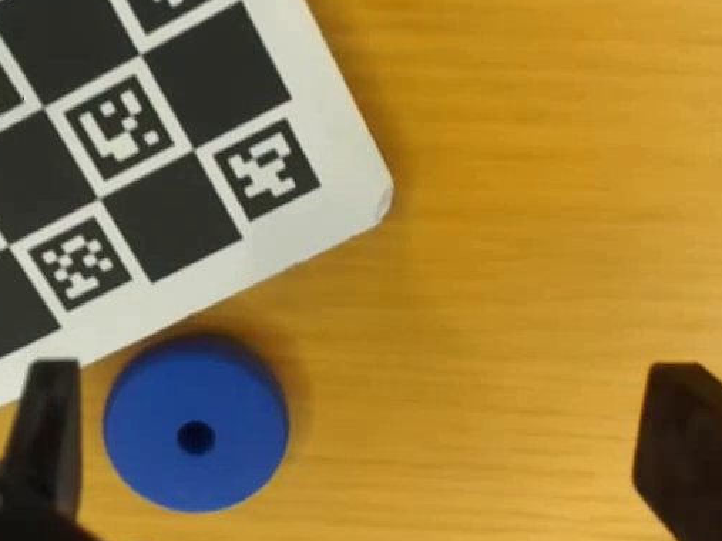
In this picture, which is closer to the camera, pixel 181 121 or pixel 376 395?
pixel 181 121

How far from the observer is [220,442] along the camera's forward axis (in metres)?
0.21

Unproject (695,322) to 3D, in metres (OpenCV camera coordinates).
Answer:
(0.064, 0.010, 0.222)

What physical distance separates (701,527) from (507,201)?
7.6 centimetres

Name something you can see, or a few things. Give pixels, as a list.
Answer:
- blue ring (163, 406)

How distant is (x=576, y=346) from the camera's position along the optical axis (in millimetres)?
221

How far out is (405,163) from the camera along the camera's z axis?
0.666 ft

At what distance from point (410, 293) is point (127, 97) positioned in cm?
6.9

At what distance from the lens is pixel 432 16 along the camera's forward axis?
194 millimetres

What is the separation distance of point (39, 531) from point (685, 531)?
0.09 m

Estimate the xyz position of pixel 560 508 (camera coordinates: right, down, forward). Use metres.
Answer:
(0.041, 0.051, 0.235)

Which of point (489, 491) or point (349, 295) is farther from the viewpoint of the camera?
point (489, 491)

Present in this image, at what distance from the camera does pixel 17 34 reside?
0.17 m

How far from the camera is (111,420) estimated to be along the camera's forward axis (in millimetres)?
205

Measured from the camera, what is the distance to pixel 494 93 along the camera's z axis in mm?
200

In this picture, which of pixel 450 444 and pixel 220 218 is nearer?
pixel 220 218

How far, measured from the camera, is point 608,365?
0.22 meters

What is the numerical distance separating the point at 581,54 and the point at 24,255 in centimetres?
10.9
